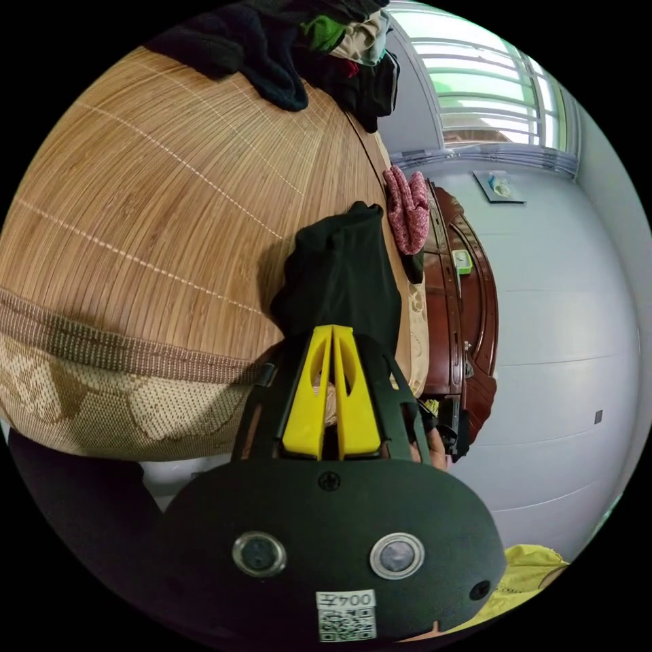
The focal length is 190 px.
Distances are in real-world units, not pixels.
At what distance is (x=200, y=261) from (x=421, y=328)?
142.4 cm

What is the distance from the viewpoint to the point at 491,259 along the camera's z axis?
149.6 centimetres

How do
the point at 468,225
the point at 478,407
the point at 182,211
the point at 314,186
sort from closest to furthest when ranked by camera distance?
the point at 182,211 < the point at 314,186 < the point at 478,407 < the point at 468,225

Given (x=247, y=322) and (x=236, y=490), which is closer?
(x=236, y=490)

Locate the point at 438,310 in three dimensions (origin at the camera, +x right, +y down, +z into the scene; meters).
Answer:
(0.898, -0.179, 1.402)

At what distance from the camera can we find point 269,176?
171 millimetres

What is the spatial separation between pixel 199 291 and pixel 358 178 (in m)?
0.600

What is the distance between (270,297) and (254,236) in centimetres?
6.0

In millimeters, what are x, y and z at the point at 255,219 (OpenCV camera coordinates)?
(-69, -109, 158)

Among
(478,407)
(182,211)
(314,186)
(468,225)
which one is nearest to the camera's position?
(182,211)

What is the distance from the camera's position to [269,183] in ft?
0.562

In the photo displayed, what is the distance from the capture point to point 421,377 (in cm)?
119.5

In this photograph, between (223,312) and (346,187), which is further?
(346,187)

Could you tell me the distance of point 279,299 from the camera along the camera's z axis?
0.176m

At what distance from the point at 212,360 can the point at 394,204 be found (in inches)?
40.91

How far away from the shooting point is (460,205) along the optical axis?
1.760 meters

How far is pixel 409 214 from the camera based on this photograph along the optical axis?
2.590 ft

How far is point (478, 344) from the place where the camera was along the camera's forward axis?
136.0 cm

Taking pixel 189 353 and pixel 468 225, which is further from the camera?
pixel 468 225

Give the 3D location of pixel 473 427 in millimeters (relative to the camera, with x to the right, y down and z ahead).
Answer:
(1191, 775, 1184)

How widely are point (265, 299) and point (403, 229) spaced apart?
998 millimetres

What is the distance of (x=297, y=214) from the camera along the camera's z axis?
214 millimetres

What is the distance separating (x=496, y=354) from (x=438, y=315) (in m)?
0.726
